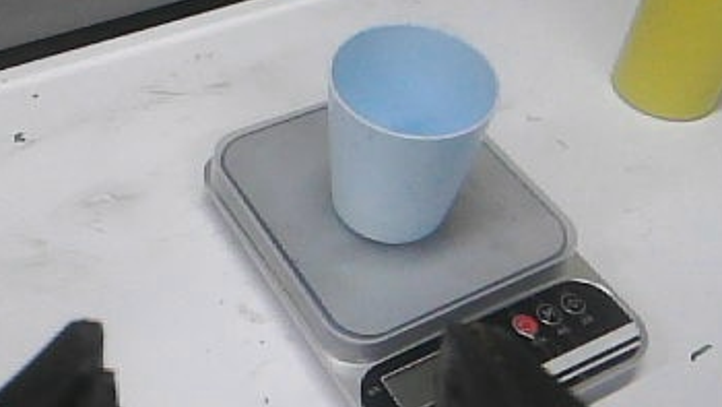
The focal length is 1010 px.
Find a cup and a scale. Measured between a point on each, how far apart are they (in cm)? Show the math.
Cup: pixel (415, 94), depth ~ 47.7 cm
Scale: pixel (374, 306), depth ~ 45.2 cm
Gap across the image ~ 9.9 cm
Depth gap = 47.7 - 45.2 = 2.5 cm
Distance = sqrt(gap across the image**2 + depth gap**2) = sqrt(9.9**2 + 2.5**2) = 10.2 cm
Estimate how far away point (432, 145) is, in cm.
41.5
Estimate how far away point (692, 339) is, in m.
0.489
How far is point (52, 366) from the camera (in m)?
0.103
